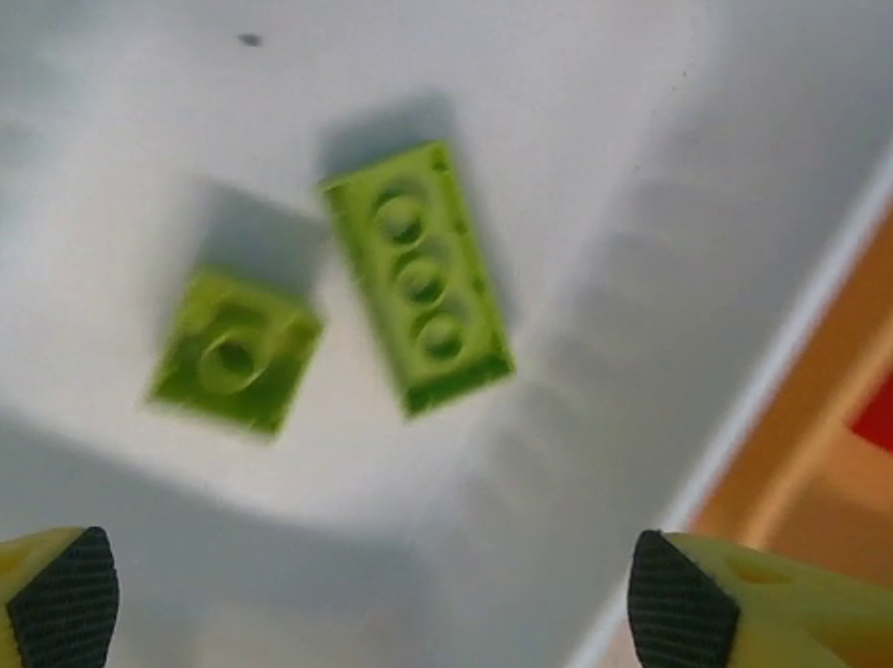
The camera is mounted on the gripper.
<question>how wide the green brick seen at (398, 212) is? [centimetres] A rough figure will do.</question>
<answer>My estimate is 3 centimetres.</answer>
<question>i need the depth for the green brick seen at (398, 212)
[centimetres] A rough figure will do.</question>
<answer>18 centimetres.</answer>
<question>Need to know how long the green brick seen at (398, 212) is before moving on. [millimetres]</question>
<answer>Roughly 62 millimetres at its longest.</answer>
